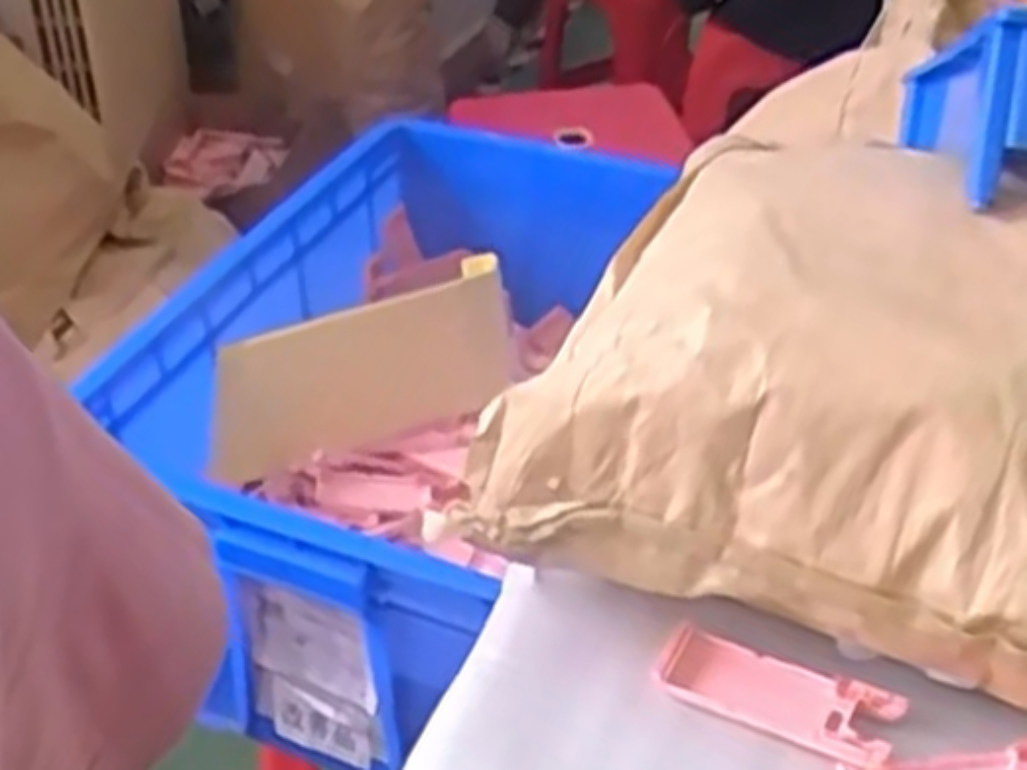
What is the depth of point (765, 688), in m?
0.630
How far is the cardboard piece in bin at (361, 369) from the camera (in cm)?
115.4
